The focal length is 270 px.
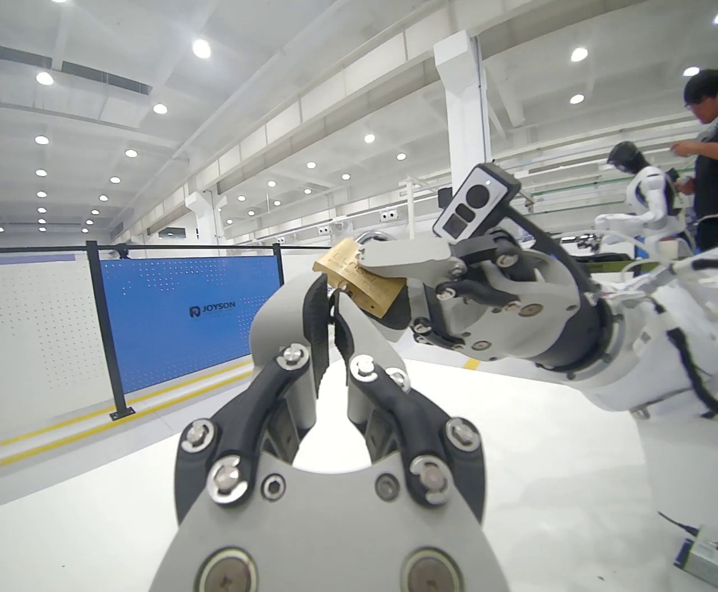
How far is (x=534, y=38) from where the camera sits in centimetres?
273.6

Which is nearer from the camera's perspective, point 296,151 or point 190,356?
point 190,356

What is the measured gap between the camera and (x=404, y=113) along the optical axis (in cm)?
411.1

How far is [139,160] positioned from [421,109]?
4.904m

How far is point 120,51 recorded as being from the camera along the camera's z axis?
2.485 metres

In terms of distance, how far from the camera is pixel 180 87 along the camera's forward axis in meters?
3.319

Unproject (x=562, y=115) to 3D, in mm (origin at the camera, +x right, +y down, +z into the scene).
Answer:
(3413, -2819, 3824)

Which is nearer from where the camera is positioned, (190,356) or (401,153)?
(190,356)

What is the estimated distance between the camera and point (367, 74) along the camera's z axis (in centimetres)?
331.9

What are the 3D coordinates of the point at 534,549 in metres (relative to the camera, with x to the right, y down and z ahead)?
(0.172, 0.221, 0.214)

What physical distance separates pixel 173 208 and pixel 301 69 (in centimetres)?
435.8

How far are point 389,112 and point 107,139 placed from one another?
438.1 centimetres

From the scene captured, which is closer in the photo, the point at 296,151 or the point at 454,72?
the point at 454,72

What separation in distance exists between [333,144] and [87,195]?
5.218m

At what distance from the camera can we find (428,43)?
279.3 centimetres

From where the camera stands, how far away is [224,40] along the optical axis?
2.809 meters

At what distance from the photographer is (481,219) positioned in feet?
0.705

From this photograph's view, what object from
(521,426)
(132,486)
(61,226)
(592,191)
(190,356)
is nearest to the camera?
(132,486)

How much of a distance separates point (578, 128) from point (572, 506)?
600.6cm

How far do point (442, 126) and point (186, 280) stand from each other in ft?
15.151

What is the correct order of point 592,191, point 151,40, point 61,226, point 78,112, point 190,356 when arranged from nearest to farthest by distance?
point 190,356 < point 151,40 < point 78,112 < point 592,191 < point 61,226

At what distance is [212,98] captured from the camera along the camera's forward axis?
3663 millimetres

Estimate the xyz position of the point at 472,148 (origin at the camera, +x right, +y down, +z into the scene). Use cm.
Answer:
(143.7, -164.6, 284.3)
